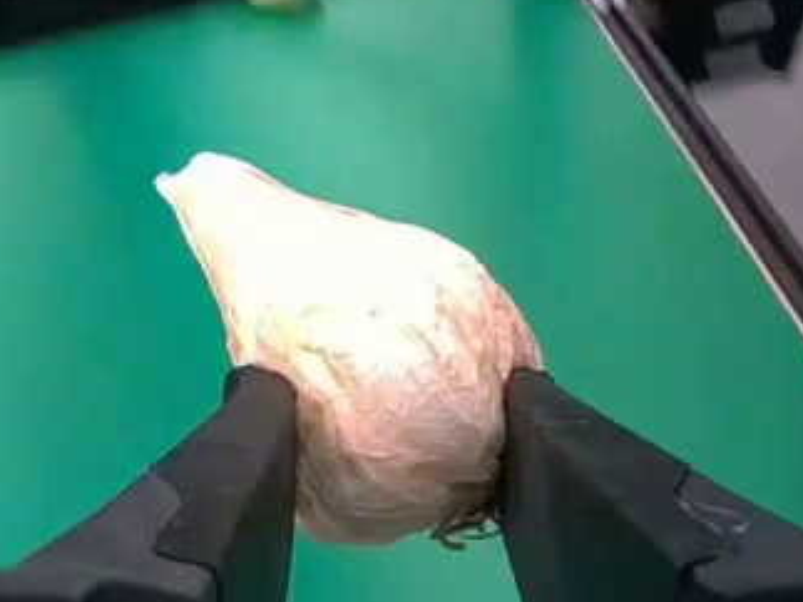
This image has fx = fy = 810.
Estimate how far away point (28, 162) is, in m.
0.511
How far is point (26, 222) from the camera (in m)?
0.473
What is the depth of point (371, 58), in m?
0.522
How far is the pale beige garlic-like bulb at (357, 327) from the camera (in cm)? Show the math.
Physical span ~ 3.2 cm
Edges: (266, 367), (486, 272)
Span in pixels = sqrt((486 - 266)**2 + (367 - 272)**2) = 240 px
Distance = focal length * physical span / span in pixels = 810 * 3.2 / 240 = 10.8 cm
